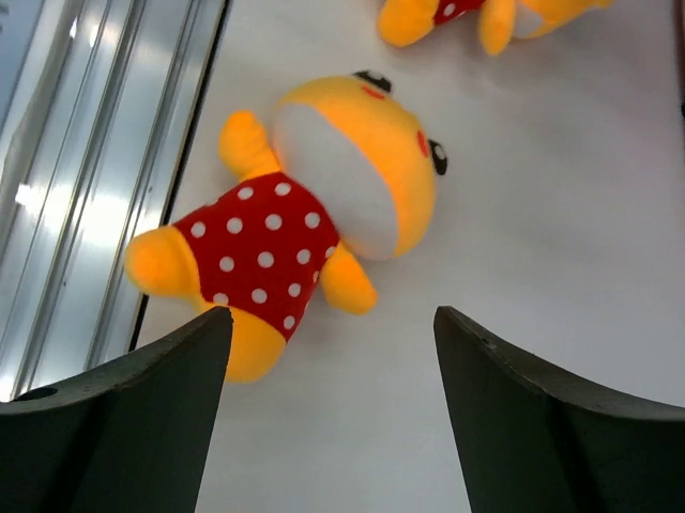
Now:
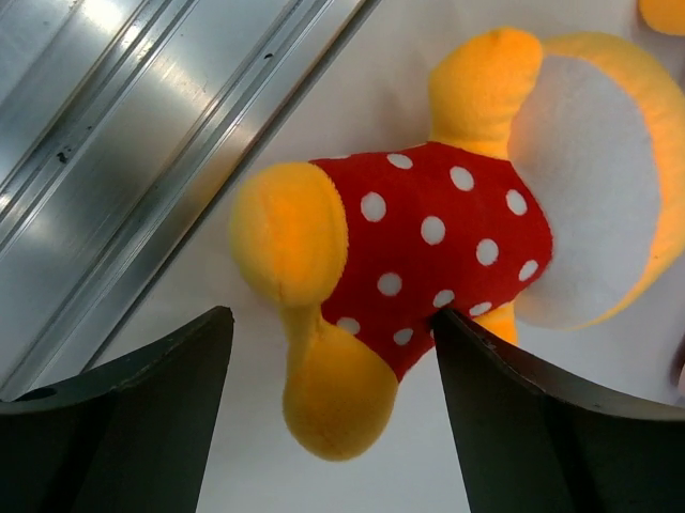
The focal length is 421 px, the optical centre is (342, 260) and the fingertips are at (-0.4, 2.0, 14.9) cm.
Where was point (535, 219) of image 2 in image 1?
[297, 191]
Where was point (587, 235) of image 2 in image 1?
[330, 183]
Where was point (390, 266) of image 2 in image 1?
[221, 254]
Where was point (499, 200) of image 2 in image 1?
[270, 192]
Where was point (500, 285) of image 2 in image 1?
[299, 236]
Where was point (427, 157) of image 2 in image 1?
[228, 192]
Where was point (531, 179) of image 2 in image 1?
[292, 171]
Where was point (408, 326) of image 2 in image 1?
[256, 287]
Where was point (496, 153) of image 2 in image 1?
[270, 169]
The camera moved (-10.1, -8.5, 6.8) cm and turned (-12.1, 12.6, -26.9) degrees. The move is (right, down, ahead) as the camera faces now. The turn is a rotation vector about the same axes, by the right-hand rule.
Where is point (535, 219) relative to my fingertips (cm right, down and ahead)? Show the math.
In image 1: (297, 191)
Lens distortion: small
Corrected for the turn = (297, 191) rotated by (12.1, -12.6, 26.9) degrees = (260, 55)
Disparity in x = 260 − 535 = -275 px
Pixels from centre = 260 − 342 = -82 px
Depth = (focal length × move right − pixels from centre × move ahead) ÷ disparity = (421 × (-10.1) − (-82) × 6.8) ÷ (-275) = (-4252.1 − (-557.6)) ÷ (-275) = -3694.5 ÷ (-275) = 13.4 cm
Right of the camera = (x − centre x) × depth ÷ focal length = (535 − 342) × 13.4 ÷ 421 = 6.1 cm
Down from the camera = (y − centre y) × depth ÷ focal length = (219 − 260) × 13.4 ÷ 421 = -1.3 cm
From the fingertips = (right, down, depth) − fingertips = (6.1, -1.3, 13.4) − (-0.4, 2.0, 14.9) = (6.5, -3.3, -1.5) cm
If I closed now, would that point be between the fingertips? no
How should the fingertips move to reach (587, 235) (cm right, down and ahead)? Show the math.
In image 1: (330, 183)
Lens distortion: small
Corrected for the turn = (330, 183) rotated by (12.1, -12.6, 26.9) degrees = (296, 67)
Disparity in x = 296 − 587 = -291 px
Pixels from centre = 296 − 342 = -46 px
Depth = (focal length × move right − pixels from centre × move ahead) ÷ disparity = (421 × (-10.1) − (-46) × 6.8) ÷ (-291) = (-4252.1 − (-312.8)) ÷ (-291) = -3939.3 ÷ (-291) = 13.5 cm
Right of the camera = (x − centre x) × depth ÷ focal length = (587 − 342) × 13.5 ÷ 421 = 7.9 cm
Down from the camera = (y − centre y) × depth ÷ focal length = (235 − 260) × 13.5 ÷ 421 = -0.8 cm
From the fingertips = (right, down, depth) − fingertips = (7.9, -0.8, 13.5) − (-0.4, 2.0, 14.9) = (8.3, -2.8, -1.4) cm
If I closed now, would that point be between the fingertips? no
